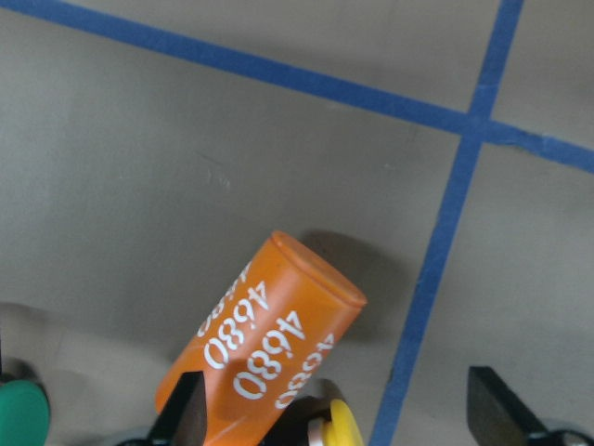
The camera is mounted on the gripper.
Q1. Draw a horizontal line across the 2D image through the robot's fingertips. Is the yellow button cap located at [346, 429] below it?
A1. yes

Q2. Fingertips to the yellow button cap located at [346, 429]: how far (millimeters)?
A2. 33

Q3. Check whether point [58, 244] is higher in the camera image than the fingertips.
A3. yes

